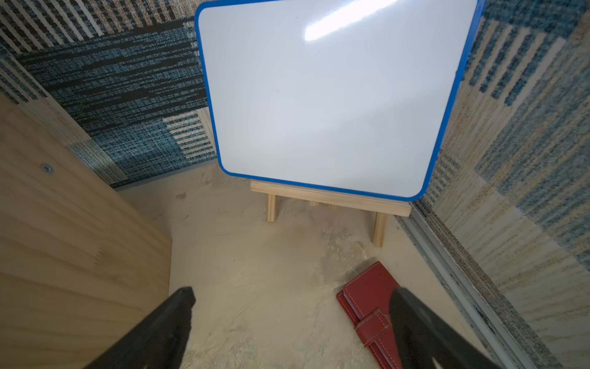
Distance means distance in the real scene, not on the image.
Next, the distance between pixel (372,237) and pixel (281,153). Approximately 195 millimetres
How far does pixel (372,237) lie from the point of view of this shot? Approximately 338 millimetres
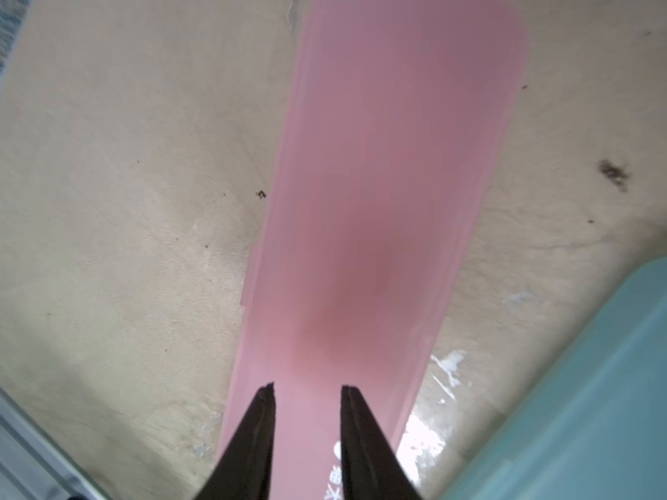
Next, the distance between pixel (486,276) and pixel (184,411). Approximately 159 millimetres
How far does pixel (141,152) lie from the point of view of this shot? Approximately 125 millimetres
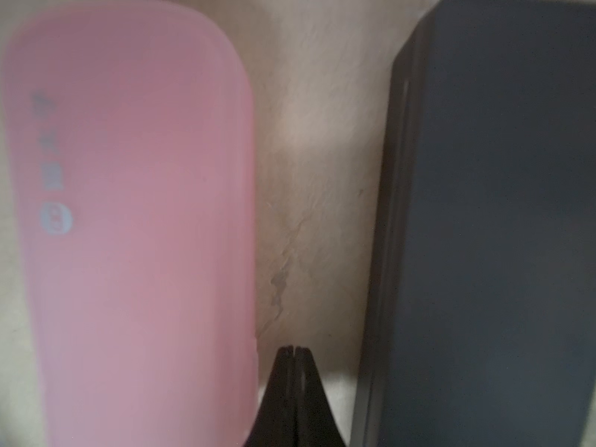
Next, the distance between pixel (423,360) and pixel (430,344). Approximately 5 millimetres
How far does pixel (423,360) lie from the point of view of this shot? Approximately 81 millimetres
